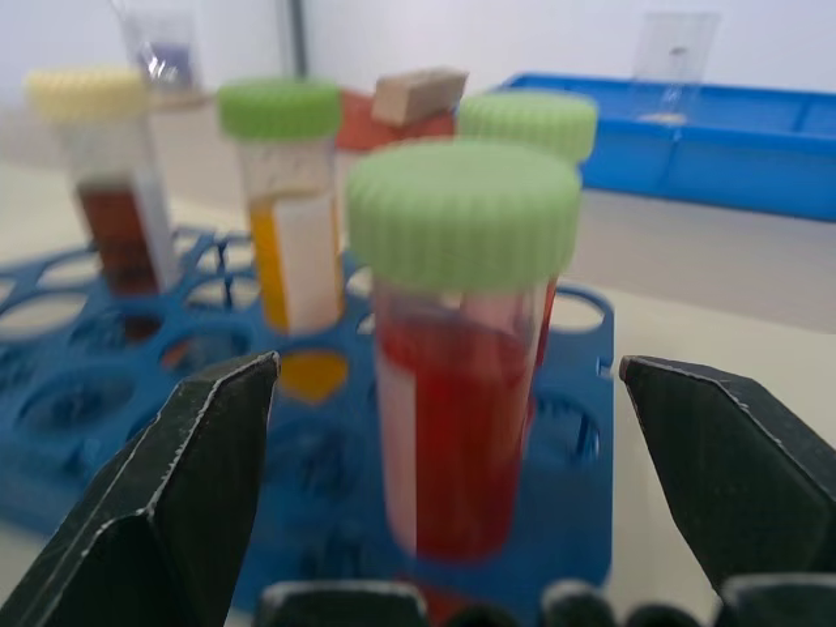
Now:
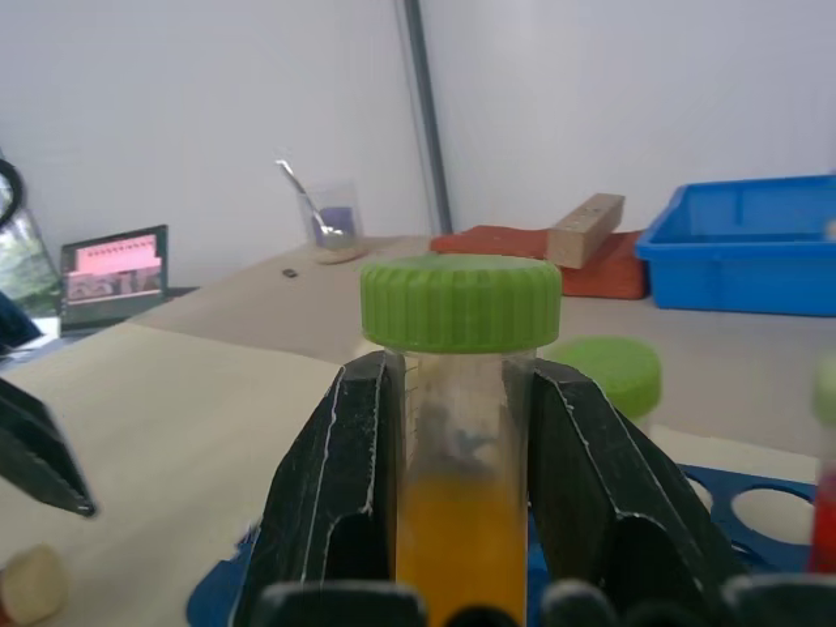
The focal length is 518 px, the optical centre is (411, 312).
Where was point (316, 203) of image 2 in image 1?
[145, 34]
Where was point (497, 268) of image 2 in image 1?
moved
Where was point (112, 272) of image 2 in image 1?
out of view
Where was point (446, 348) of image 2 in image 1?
moved
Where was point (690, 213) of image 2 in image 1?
hidden
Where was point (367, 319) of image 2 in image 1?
moved
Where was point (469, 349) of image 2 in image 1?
moved
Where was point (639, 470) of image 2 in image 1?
on the gripper
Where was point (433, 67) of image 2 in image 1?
out of view
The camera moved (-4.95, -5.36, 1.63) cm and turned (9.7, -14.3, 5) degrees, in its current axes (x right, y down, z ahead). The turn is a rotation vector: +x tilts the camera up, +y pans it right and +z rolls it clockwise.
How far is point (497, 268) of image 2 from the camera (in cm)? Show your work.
In image 1: it moved, so can't triangulate
Depth by eye ~ 7.6 cm
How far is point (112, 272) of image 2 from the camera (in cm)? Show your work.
In image 1: out of view, so can't triangulate
Depth by eye ~ 118.5 cm
